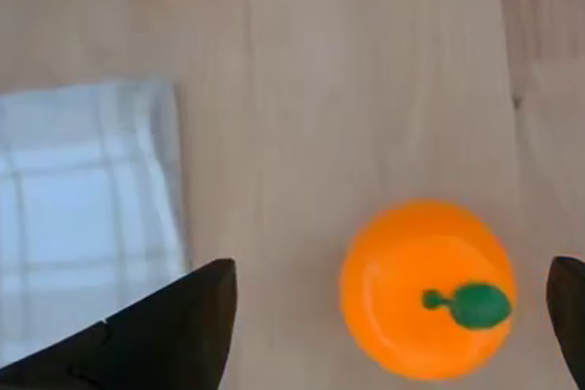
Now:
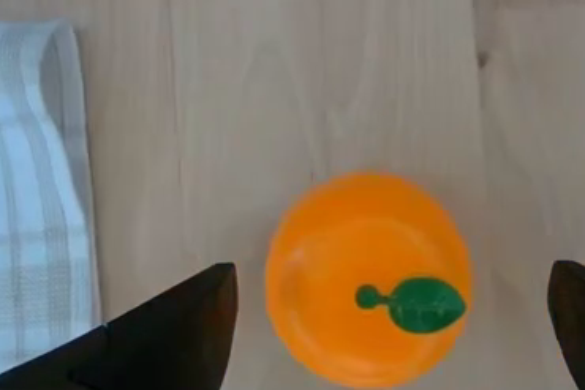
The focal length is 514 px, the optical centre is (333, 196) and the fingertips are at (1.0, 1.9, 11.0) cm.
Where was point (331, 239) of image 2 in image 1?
[398, 253]
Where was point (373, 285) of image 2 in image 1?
[436, 289]
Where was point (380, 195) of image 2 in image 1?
[436, 217]
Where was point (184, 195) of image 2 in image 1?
[262, 220]
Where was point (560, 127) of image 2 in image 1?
out of view
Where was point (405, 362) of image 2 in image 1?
[463, 355]
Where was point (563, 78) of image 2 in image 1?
out of view
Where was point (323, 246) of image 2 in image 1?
[391, 259]
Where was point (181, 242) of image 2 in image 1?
[260, 259]
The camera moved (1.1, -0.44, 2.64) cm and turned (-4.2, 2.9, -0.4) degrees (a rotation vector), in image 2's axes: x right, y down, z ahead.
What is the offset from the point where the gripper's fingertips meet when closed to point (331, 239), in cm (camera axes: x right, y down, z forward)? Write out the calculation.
Match in image 1: (398, 253)
Lens distortion: small
Corrected for the turn = (398, 253) rotated by (4.2, -2.9, 0.4) degrees = (371, 215)
Disparity in x = 371 - 331 = 40 px
Pixels from centre = 371 - 333 = 38 px
Depth = (focal length * move right - pixels from centre * move ahead) / disparity = (514 * 1.1 - 38 * 2.64) / 40 = (565.4 - 100.32) / 40 = 465.08 / 40 = 11.6 cm
Right of the camera = (x - centre x) * depth / focal length = (331 - 333) * 11.6 / 514 = 0.0 cm
Down from the camera = (y - centre y) * depth / focal length = (239 - 196) * 11.6 / 514 = 1.0 cm
Offset = (right, down, depth) - fingertips = (0.0, 1.0, 11.6) - (1.0, 1.9, 11.0) = (-1.0, -0.9, 0.6) cm
Is that point where the fingertips would close? maybe
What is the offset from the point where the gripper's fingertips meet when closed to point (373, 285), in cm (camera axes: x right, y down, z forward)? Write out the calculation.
Match in image 1: (436, 289)
Lens distortion: small
Corrected for the turn = (436, 289) rotated by (4.2, -2.9, 0.4) degrees = (408, 250)
Disparity in x = 408 - 373 = 35 px
Pixels from centre = 408 - 333 = 75 px
Depth = (focal length * move right - pixels from centre * move ahead) / disparity = (514 * 1.1 - 75 * 2.64) / 35 = (565.4 - 198) / 35 = 367.4 / 35 = 10.5 cm
Right of the camera = (x - centre x) * depth / focal length = (373 - 333) * 10.5 / 514 = 0.8 cm
Down from the camera = (y - centre y) * depth / focal length = (285 - 196) * 10.5 / 514 = 1.8 cm
Offset = (right, down, depth) - fingertips = (0.8, 1.8, 10.5) - (1.0, 1.9, 11.0) = (-0.2, -0.1, -0.5) cm
Is that point where the fingertips would close? yes
